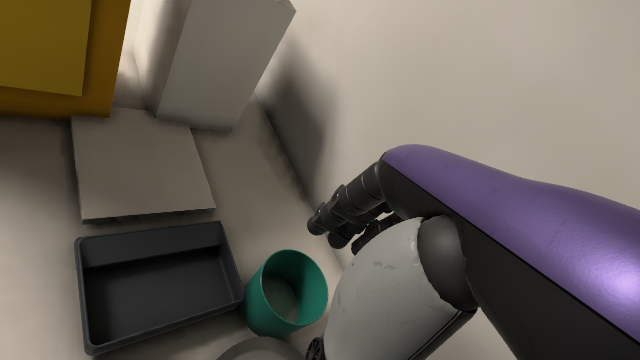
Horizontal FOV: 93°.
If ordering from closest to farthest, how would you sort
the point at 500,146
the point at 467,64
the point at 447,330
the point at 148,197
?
the point at 447,330 → the point at 500,146 → the point at 467,64 → the point at 148,197

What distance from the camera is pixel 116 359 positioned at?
1.120 feet

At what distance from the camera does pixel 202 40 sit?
1.570 feet

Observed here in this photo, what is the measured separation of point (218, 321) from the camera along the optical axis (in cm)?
42.4

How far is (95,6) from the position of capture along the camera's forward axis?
374 mm

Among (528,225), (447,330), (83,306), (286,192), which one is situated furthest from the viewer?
(286,192)

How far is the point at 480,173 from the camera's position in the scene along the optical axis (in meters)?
0.128

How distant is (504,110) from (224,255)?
1.457 ft

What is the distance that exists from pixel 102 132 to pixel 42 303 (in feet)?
0.858

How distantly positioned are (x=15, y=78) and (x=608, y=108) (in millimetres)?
703

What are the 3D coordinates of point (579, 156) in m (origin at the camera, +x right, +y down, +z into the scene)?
(0.291, -0.026, 0.343)

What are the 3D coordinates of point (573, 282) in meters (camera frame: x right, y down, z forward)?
(0.063, 0.025, 0.076)

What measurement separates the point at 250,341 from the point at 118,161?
0.332m

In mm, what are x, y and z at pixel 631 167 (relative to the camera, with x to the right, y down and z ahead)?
(319, -13, 314)

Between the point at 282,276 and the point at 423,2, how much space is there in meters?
0.492

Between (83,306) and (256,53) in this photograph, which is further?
(256,53)

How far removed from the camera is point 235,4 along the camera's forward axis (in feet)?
1.493

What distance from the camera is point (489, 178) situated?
0.399 ft

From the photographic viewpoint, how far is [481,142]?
0.417 meters

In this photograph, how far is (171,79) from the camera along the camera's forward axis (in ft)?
1.675

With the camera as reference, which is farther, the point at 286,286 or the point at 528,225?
the point at 286,286

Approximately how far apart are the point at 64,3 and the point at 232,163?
0.338 m

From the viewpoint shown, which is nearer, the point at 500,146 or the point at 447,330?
the point at 447,330
